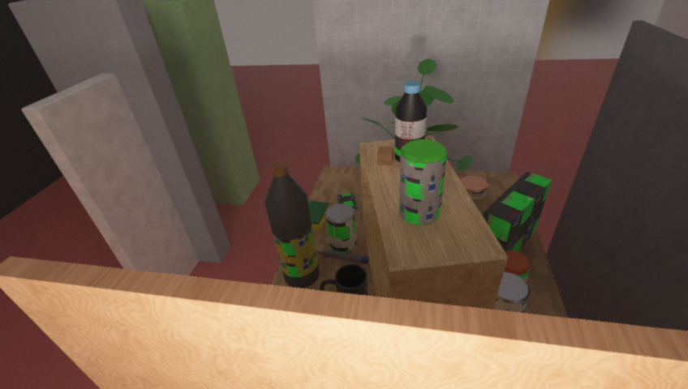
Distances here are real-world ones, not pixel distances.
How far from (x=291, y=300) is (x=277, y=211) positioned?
463mm

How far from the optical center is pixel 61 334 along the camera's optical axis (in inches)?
13.01

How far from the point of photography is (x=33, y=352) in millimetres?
1678

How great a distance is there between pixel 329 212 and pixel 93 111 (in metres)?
1.11

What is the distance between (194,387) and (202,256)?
1.85 m

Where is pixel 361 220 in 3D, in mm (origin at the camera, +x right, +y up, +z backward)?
(50, -73, -1013)

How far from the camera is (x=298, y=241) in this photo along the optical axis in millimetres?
746

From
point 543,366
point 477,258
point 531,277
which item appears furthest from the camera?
point 531,277

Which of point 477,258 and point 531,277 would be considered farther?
point 531,277

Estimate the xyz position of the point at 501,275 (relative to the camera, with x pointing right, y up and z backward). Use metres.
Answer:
(0.228, -0.117, -0.511)

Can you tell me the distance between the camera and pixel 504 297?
64.1cm

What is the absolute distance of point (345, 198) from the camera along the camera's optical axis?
3.605ft

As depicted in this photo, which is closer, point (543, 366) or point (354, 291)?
point (543, 366)

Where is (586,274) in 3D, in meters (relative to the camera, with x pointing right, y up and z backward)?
(0.699, -0.230, -1.017)

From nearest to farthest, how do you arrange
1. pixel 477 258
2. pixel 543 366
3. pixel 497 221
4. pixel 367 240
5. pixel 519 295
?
pixel 543 366 → pixel 477 258 → pixel 519 295 → pixel 497 221 → pixel 367 240

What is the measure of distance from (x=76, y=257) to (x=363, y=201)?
2.18 metres

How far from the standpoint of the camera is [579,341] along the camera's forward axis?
0.21 metres

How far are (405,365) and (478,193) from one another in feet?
2.84

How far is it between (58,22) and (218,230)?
45.41 inches

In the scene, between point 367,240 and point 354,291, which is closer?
point 354,291

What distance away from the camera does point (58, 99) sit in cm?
122.6

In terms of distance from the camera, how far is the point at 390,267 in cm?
49.4

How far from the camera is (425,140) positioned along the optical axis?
1.743 ft
